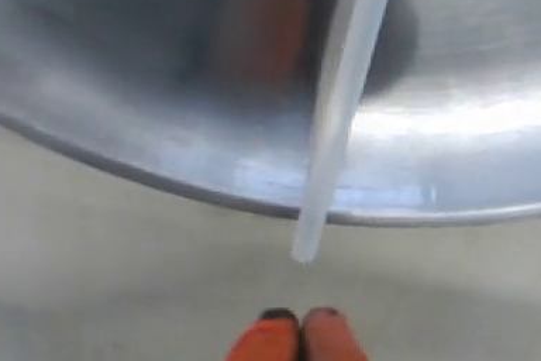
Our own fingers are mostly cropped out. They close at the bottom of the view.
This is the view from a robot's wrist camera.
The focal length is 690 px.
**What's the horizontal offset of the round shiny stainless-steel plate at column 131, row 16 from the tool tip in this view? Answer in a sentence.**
To line the gripper up with the round shiny stainless-steel plate at column 131, row 16, it needs to move 3.1 centimeters to the left.

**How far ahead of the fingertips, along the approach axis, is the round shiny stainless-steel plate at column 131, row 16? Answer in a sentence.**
The forward distance from the fingertips along the gripper's axis to the round shiny stainless-steel plate at column 131, row 16 is 2.4 centimeters.

